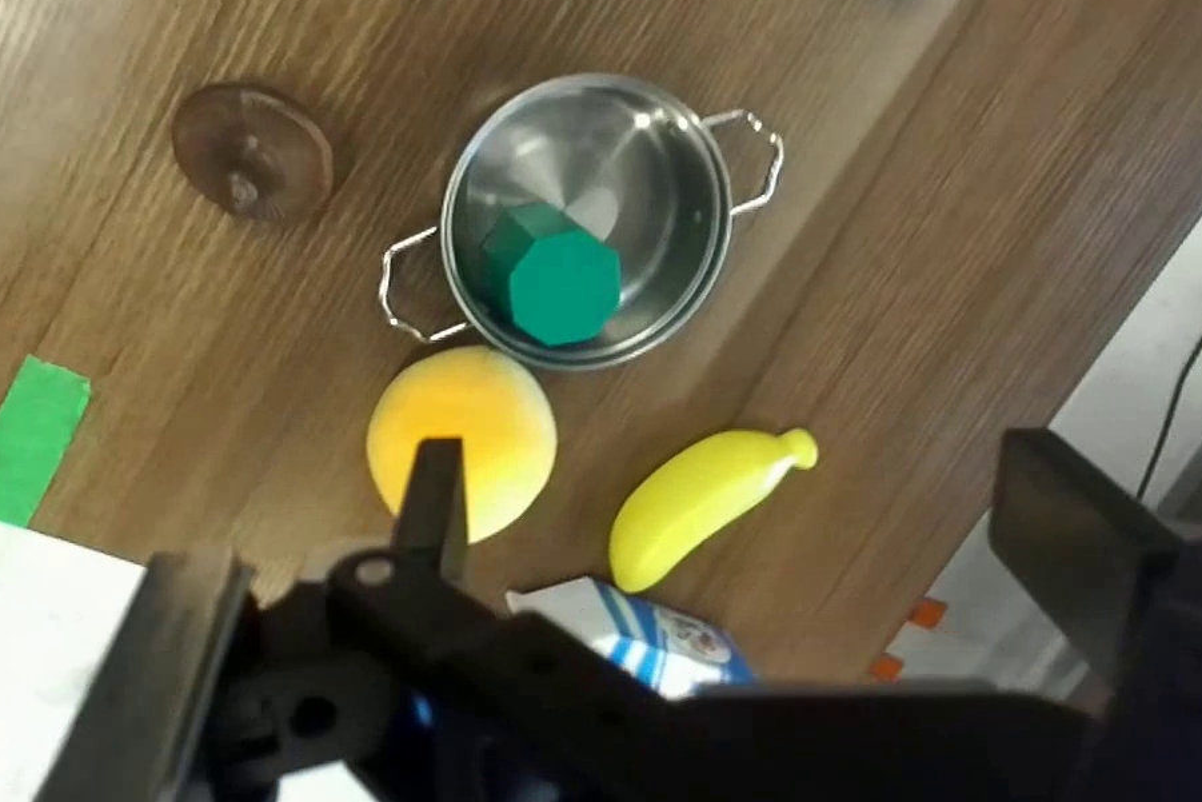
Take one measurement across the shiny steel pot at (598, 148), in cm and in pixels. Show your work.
Physical size ≈ 9.3 cm
Edge pixels: (470, 142), (693, 311)
Size in the image = √((693 - 470)² + (311 - 142)²) = 280 px
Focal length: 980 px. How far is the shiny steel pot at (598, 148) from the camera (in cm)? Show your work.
Depth = focal length · physical size / size in the image = 980 · 9.3 / 280 = 32.5 cm
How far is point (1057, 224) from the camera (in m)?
0.396
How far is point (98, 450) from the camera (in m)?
0.323
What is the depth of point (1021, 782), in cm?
8.4
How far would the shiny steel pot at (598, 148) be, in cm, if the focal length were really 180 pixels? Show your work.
Depth = focal length · physical size / size in the image = 180 · 9.3 / 280 = 6.0 cm
